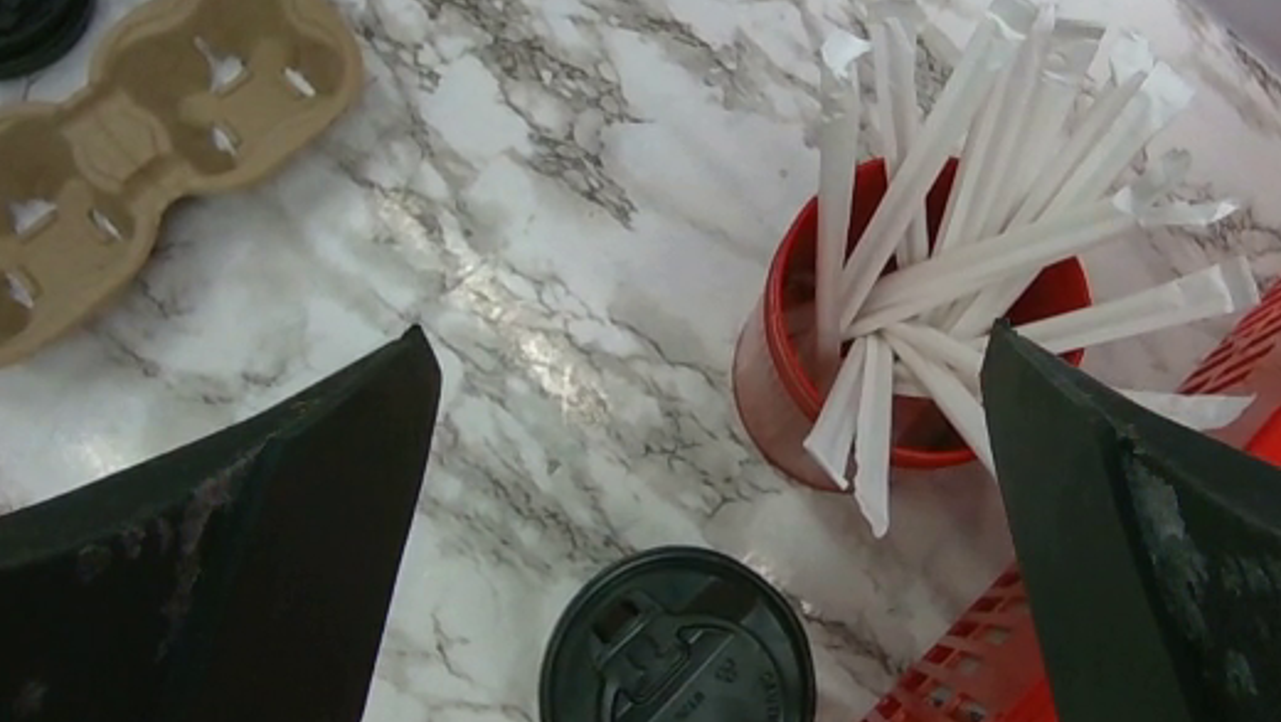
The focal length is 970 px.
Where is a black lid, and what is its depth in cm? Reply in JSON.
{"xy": [676, 671], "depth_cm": 30.8}
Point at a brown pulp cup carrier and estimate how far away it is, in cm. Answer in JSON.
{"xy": [237, 62], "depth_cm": 47.8}
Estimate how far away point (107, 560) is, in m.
0.074
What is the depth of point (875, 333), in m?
0.383
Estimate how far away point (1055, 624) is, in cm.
11.8
